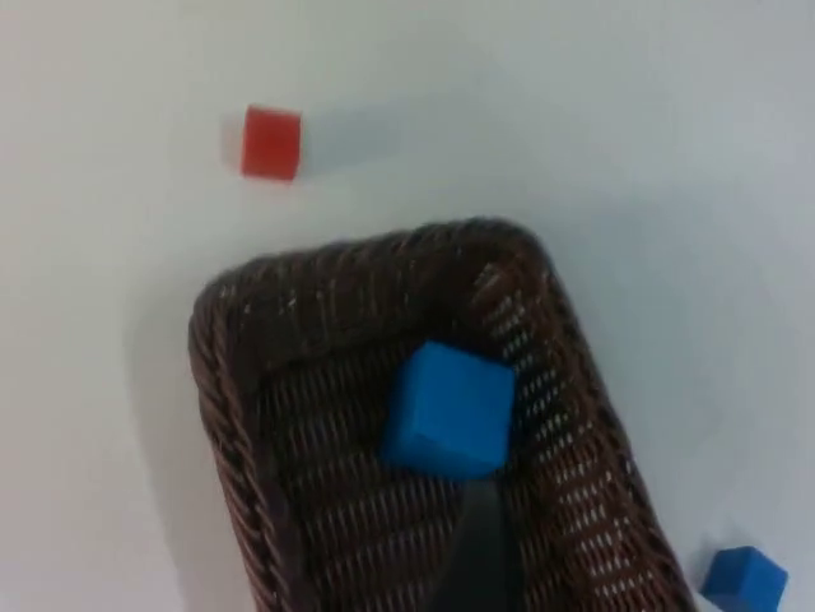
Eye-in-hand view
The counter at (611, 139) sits twenty-one inches from the camera.
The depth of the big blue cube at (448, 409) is fourteen inches.
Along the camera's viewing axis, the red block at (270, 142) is seventeen inches out.
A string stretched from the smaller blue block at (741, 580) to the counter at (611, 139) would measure eleven inches.
